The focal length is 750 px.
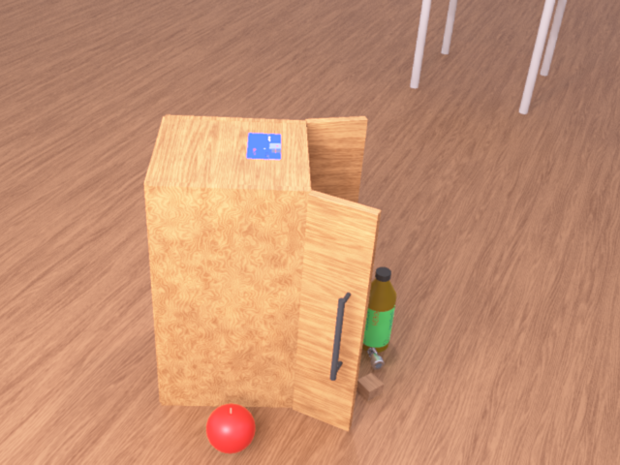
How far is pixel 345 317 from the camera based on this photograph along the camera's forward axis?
1.19 m

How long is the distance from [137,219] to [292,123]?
2.253 feet

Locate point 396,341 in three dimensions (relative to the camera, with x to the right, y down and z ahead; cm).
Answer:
(17.6, 22.1, 152.5)

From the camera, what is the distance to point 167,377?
1.31 m

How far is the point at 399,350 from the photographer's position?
1.50 m

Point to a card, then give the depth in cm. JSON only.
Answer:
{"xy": [263, 146], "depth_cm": 120.7}

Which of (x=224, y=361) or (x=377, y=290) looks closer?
(x=224, y=361)

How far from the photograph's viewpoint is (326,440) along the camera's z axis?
1.30 m

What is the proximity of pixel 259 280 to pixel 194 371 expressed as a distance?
0.757 feet

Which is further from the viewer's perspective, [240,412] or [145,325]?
[145,325]

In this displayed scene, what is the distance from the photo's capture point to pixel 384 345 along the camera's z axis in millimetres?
1489

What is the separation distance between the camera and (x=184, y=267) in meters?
1.17

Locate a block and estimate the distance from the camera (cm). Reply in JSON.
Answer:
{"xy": [369, 387], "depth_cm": 138.3}

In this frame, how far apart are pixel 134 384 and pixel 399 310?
57.3cm

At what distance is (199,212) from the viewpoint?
3.664ft

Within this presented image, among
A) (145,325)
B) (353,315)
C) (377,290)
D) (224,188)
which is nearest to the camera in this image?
(224,188)

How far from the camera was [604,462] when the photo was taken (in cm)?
130.3

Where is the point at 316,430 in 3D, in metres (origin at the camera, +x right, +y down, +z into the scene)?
(0.011, 0.348, 1.320)

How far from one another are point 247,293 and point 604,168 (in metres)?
1.41

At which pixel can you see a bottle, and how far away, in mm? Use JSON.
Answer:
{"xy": [380, 311], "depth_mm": 1432}
